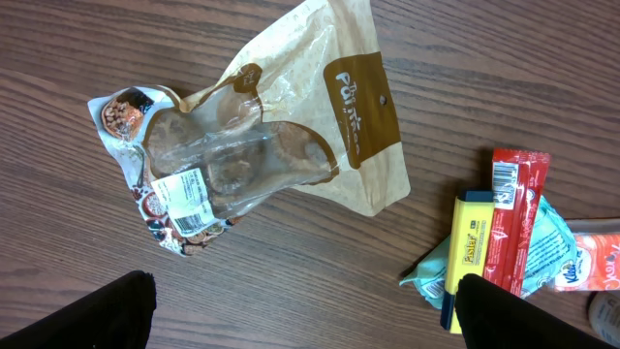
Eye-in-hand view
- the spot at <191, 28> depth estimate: 23 centimetres
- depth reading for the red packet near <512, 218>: 22 centimetres
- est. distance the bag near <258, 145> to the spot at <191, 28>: 10 centimetres
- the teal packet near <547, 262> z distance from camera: 23 centimetres
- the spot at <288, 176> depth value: 22 centimetres
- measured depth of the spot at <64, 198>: 26 centimetres
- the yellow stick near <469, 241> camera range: 22 centimetres
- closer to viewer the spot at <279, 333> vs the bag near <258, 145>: the bag near <258, 145>
